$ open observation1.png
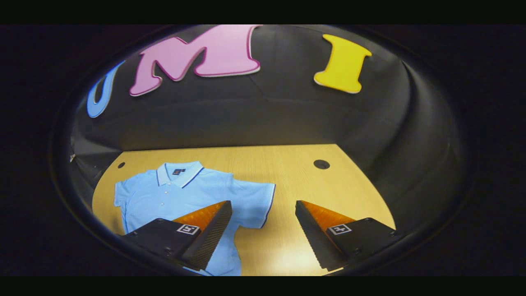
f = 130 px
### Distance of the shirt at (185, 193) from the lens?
0.265 m

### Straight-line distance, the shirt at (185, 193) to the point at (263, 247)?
0.240 m

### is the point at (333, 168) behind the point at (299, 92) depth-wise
Yep

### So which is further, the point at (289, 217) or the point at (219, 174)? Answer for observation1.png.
The point at (219, 174)

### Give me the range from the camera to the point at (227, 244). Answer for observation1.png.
0.170 m

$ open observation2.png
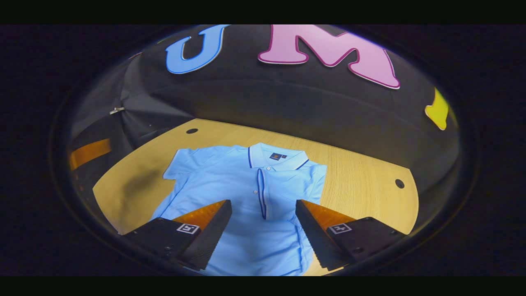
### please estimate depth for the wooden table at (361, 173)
0.338 m

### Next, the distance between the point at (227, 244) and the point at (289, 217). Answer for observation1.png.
0.146 m

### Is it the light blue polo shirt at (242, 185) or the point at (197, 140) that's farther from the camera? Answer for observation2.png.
The point at (197, 140)

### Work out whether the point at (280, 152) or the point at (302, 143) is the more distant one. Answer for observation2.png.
The point at (302, 143)

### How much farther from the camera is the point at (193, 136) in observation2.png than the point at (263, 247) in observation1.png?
0.279 m

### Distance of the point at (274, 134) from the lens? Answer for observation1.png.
0.444 m

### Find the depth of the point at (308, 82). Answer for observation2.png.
0.265 m

